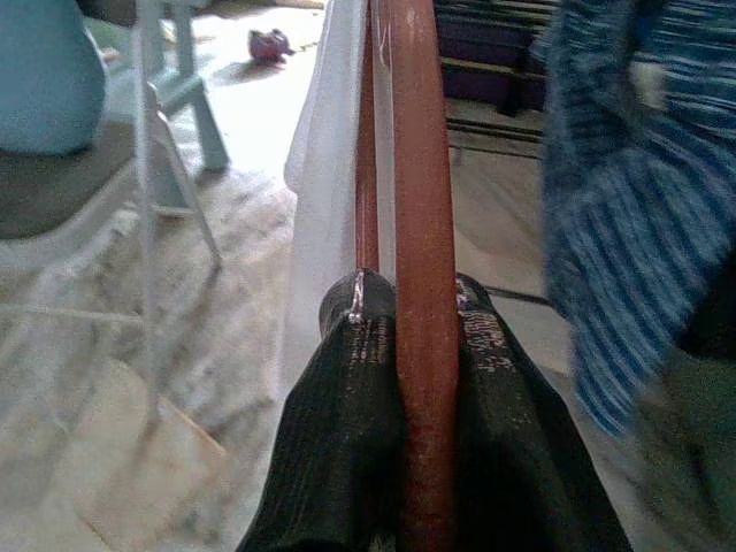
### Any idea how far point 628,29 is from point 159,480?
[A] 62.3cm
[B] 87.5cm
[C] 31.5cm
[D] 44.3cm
B

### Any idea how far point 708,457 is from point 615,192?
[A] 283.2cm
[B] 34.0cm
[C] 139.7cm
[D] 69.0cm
D

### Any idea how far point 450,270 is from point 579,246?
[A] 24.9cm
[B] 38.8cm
B

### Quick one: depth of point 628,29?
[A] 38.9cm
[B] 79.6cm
A

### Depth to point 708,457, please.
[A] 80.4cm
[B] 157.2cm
A

